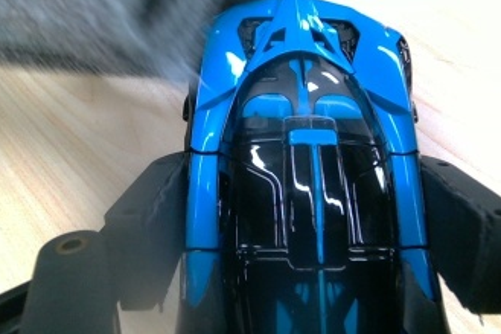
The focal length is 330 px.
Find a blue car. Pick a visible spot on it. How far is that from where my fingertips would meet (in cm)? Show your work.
Where the fingertips would meet: pixel (293, 173), depth ≈ 11.2 cm
Blue car: pixel (306, 263), depth ≈ 7.3 cm
Forward = object depth - fingertip depth = 7.3 - 11.2 = -3.9 cm
Right of the fingertips ≈ 0.0 cm
Down from the fingertips ≈ 1.7 cm
Distance = √(forward² + right² + down²) = √((-3.9)² + 0.0² + 1.7²) = 4.3 cm
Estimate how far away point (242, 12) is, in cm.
9.5
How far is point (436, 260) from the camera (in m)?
0.074
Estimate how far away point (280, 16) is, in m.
0.095
